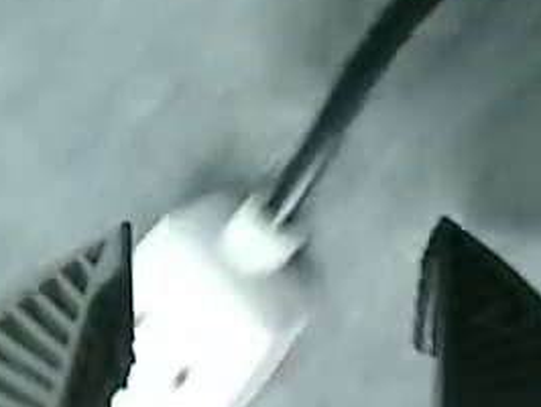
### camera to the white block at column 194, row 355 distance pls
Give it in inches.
Depth: 6.1 in.

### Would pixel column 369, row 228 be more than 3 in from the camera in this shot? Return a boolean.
true

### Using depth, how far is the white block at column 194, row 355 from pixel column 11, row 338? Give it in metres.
Just about 0.057 m.

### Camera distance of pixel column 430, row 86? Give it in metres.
Maybe 0.143 m.

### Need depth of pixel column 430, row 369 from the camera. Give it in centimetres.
Estimated at 15.5 cm.

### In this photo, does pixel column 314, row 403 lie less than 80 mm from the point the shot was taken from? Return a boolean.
false

